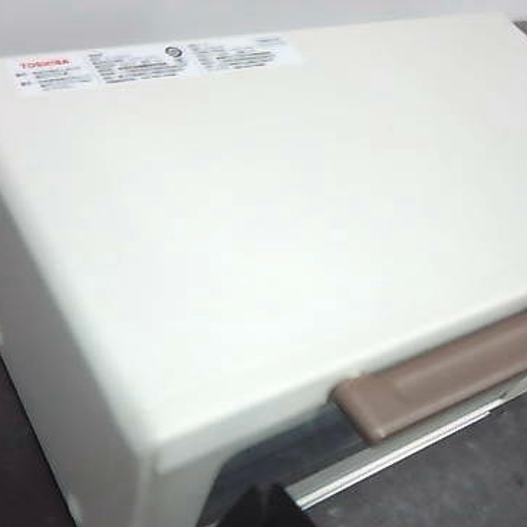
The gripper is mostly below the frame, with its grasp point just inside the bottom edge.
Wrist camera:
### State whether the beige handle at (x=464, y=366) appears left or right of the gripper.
right

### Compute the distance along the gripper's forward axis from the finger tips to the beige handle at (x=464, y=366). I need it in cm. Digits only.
14.4

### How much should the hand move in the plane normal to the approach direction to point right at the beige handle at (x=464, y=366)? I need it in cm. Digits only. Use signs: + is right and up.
[8.0, -3.1]

